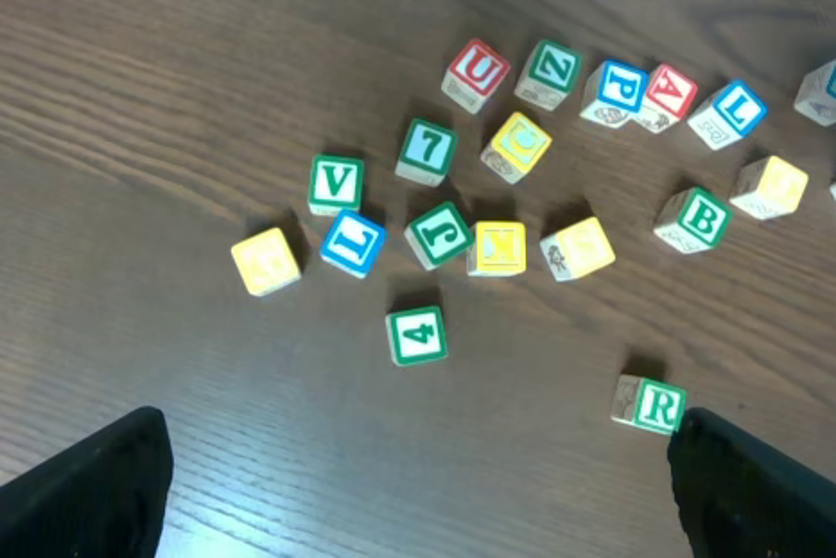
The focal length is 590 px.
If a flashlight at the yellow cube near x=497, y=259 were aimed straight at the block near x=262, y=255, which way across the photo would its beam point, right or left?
left

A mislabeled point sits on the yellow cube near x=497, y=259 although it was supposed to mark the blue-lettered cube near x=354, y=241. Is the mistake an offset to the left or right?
right

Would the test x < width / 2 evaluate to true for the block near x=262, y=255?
yes

